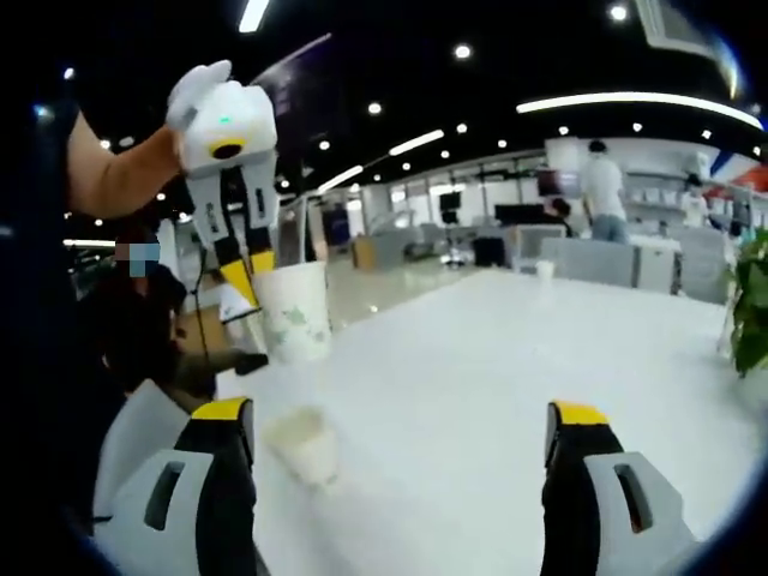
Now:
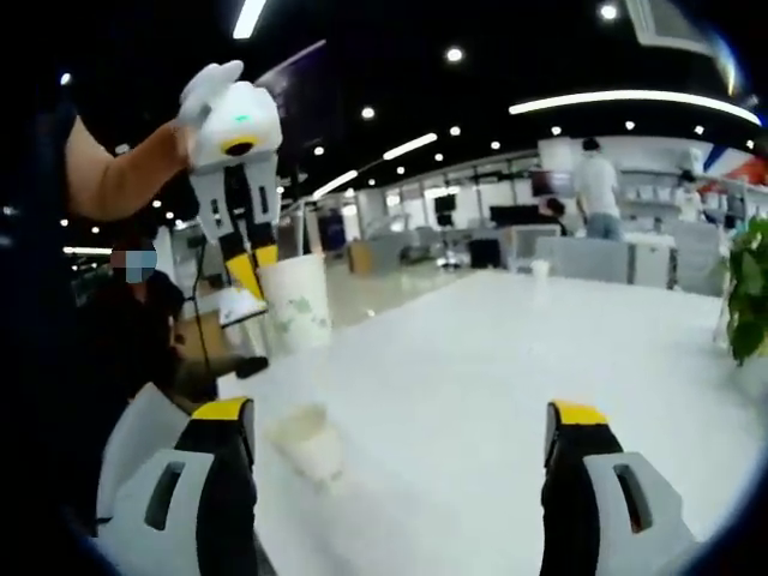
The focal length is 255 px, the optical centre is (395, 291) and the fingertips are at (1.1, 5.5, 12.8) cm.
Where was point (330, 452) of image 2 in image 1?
[327, 455]
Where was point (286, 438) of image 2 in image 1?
[283, 441]
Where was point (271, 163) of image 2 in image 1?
[269, 164]
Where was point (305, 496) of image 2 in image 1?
[299, 499]
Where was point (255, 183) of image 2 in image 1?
[251, 185]
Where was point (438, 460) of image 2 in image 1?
[437, 463]
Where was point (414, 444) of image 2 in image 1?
[413, 447]
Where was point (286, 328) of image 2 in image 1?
[280, 339]
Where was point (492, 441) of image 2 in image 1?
[492, 444]
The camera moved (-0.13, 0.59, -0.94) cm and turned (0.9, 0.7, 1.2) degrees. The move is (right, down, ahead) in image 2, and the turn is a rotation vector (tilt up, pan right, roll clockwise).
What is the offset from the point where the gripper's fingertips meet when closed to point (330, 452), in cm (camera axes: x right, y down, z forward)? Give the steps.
Same point in image 1: (327, 455)
Lens distortion: too large to triangulate
Depth ~ 22.4 cm
Right of the camera ~ -6.8 cm
Down from the camera ~ 17.0 cm
Offset = (right, down, depth) - fingertips = (-6.8, 17.0, 22.4) - (1.1, 5.5, 12.8) = (-7.9, 11.5, 9.6) cm
Would the fingertips close on that exact spot? no
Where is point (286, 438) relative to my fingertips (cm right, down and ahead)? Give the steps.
Same point in image 1: (283, 441)
Lens distortion: too large to triangulate
Depth ~ 21.2 cm
Right of the camera ~ -11.2 cm
Down from the camera ~ 15.1 cm
Offset = (right, down, depth) - fingertips = (-11.2, 15.1, 21.2) - (1.1, 5.5, 12.8) = (-12.3, 9.6, 8.4) cm
Would the fingertips close on that exact spot? no
